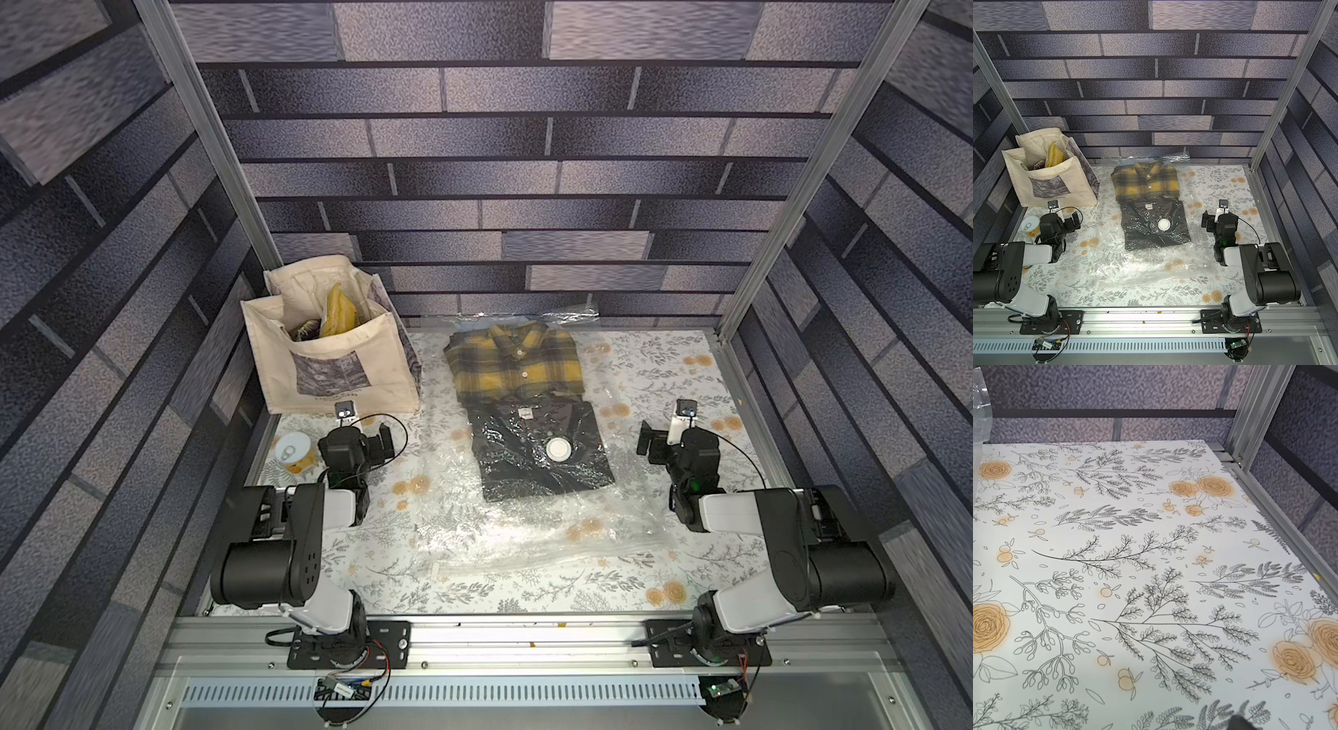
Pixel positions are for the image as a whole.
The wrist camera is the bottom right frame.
depth to the flowered table at 1155,578 ... 248 mm.
depth to the surface at 1019,529 ... 251 mm.
depth to the surface at 1246,598 ... 256 mm.
depth to the surface at 1172,369 ... 420 mm.
depth to the surface at 1166,459 ... 398 mm.
